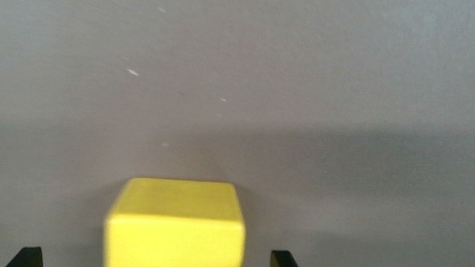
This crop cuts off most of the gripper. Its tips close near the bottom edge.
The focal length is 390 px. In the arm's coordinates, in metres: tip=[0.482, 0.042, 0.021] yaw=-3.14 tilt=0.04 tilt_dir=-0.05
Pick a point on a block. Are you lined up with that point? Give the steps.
Block: at (174, 239)
Spot straight below the gripper: (159, 260)
Offset right in the image ≈ 0.008 m
Offset up in the image ≈ 0.021 m
Image right, in the arm's axes = (cos(yaw), sin(yaw)) = (cos(-3.14), sin(-3.14)) = (-1.000, -0.002)
Image up, in the arm's axes = (-sin(yaw), cos(yaw)) = (0.002, -1.000)
Move = offset right × image right + offset up × image up = 0.008 × (-1.000, -0.002) + 0.021 × (0.002, -1.000) = (-0.008, -0.021) m
Target = tip + move = (0.482, 0.042) + (-0.008, -0.021) = (0.474, 0.021) m
Distance to move = √((-0.008)² + (-0.021)²) = 0.022 m
Lined up (within 0.02 m)? 0.022 ≥ 0.02, so no
